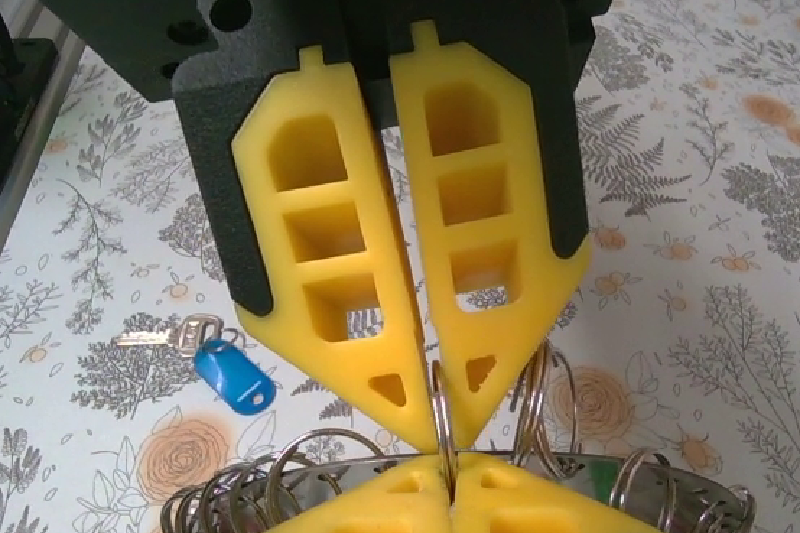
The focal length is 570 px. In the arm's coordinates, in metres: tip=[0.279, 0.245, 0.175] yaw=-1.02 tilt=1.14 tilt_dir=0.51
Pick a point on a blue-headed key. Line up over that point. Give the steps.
Blue-headed key: at (238, 371)
Spot straight below the gripper: (450, 483)
Error right in the image ≈ -0.088 m
Error up in the image ≈ 0.108 m
Image right, in the arm's axes = (cos(yaw), sin(yaw)) = (cos(-1.02), sin(-1.02)) = (0.523, -0.852)
Image up, in the arm's axes = (-sin(yaw), cos(yaw)) = (0.852, 0.523)
Move = error right × image right + error up × image up = -0.088 × (0.523, -0.852) + 0.108 × (0.852, 0.523) = (0.046, 0.131) m
Goal = tip + move = (0.279, 0.245) + (0.046, 0.131) = (0.325, 0.376) m
Distance to move = √(0.046² + 0.131²) = 0.139 m
Lined up before moving (within 0.02 m)? 0.139 ≥ 0.02, so no
